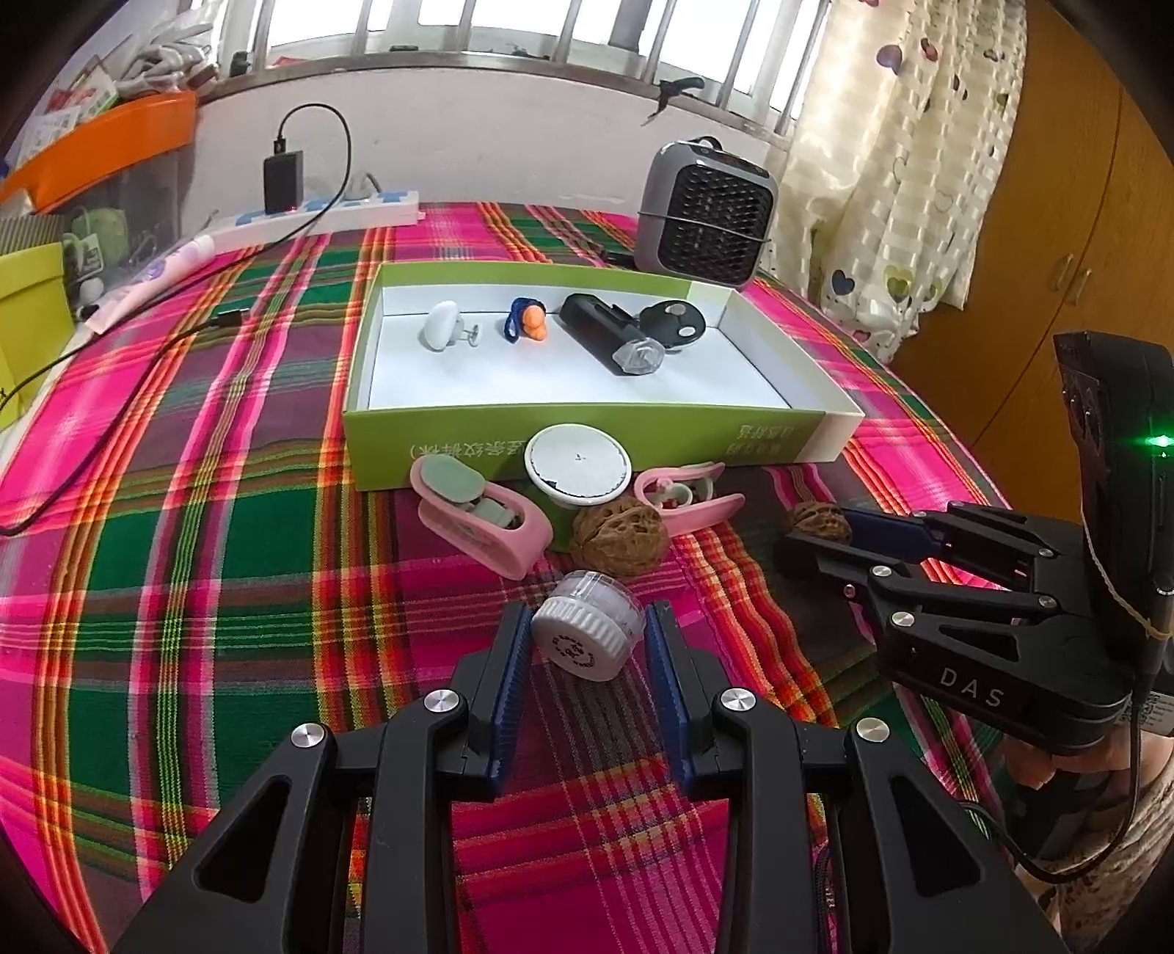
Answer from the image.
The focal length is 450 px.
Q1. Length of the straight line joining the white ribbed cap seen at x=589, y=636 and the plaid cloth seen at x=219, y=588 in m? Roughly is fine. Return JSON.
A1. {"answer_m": 0.12}

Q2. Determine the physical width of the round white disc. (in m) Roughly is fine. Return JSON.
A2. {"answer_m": 0.03}

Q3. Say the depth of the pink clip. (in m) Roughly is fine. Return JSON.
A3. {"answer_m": 0.14}

